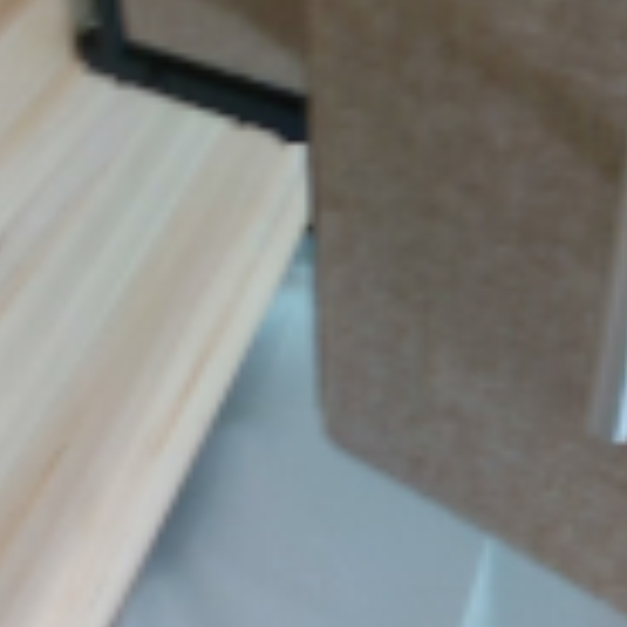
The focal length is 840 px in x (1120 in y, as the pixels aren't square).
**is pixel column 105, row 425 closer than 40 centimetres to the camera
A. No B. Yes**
A.

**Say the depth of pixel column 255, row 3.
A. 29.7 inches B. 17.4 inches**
B.

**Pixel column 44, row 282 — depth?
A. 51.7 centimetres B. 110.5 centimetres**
A.

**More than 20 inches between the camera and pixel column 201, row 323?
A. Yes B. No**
A.

